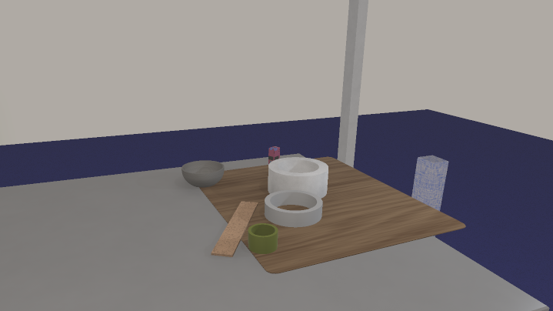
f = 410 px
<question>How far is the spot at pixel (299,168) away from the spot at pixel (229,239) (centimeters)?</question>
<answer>26.5</answer>
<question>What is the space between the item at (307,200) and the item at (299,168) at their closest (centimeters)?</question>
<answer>0.4</answer>
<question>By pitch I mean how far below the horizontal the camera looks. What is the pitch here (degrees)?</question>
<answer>17</answer>
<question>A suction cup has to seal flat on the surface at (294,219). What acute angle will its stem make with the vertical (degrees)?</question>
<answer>90</answer>
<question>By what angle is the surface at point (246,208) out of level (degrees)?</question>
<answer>0</answer>
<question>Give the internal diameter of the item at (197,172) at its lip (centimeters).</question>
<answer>7.7</answer>
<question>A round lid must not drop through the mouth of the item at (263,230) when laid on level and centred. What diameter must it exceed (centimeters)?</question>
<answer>3.4</answer>
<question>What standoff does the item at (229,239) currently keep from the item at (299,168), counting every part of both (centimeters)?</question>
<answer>4.3</answer>
